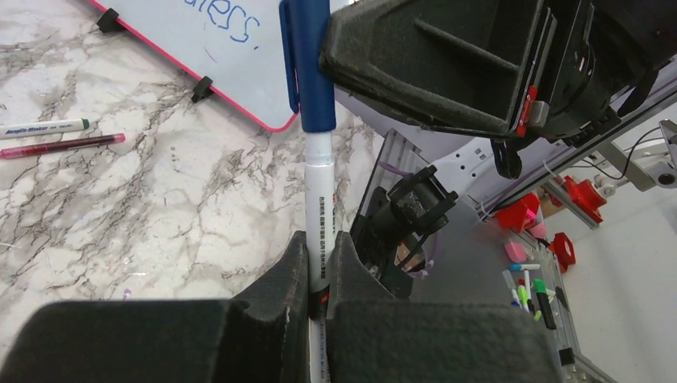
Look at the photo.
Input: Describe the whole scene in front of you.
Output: Black gripper fingers at the top and bottom of the view hold a white marker with a blue cap above a marble-patterned surface. A whiteboard with a pinkish-red edge and blue handwriting lies at the top, and two markers rest on the left. On the right are black robotic equipment, red objects and more markers on a pale surface.
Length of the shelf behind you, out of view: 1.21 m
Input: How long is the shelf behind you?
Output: The shelf behind you is 1.21 m long.
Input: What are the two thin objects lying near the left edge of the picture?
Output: Two markers
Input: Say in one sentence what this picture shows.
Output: A white marker with a blue cap is held between black gripper fingers over a marble-patterned table, with a whiteboard and other markers nearby.
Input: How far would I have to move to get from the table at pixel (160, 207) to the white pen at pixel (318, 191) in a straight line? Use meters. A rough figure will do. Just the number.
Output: 0.35
